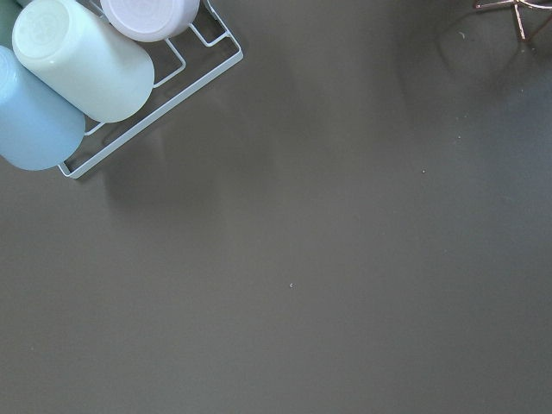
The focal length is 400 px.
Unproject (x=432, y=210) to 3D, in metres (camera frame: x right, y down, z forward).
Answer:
(0.152, 0.001, 0.392)

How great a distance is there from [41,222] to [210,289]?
0.199 m

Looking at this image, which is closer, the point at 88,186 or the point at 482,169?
the point at 482,169

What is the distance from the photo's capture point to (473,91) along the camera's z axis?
40.0cm

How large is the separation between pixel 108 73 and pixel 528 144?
38.3 cm

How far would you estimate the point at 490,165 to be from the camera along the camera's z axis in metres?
0.391

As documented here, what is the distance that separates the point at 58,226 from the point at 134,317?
0.129 metres

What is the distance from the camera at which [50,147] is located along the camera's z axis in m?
0.326

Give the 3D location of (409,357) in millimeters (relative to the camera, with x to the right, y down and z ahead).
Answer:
(126, 140, 379)

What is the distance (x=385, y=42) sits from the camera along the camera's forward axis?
41.4 cm

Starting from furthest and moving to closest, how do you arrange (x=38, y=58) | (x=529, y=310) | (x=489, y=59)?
(x=489, y=59) > (x=529, y=310) > (x=38, y=58)

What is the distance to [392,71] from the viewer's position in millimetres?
410

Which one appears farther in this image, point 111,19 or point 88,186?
point 88,186

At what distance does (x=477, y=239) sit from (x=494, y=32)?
0.692 feet

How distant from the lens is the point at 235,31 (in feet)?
1.419

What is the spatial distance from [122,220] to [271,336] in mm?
196

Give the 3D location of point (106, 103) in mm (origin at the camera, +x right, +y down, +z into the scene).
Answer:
(-137, -85, 323)

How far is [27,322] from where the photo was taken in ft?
1.382

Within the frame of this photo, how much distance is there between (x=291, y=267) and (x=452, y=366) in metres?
0.176

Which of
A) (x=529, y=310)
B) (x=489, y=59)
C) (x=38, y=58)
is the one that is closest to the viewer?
(x=38, y=58)

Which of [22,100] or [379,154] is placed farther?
[379,154]

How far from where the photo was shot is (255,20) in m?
0.432

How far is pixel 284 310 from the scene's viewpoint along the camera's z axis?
0.396 meters
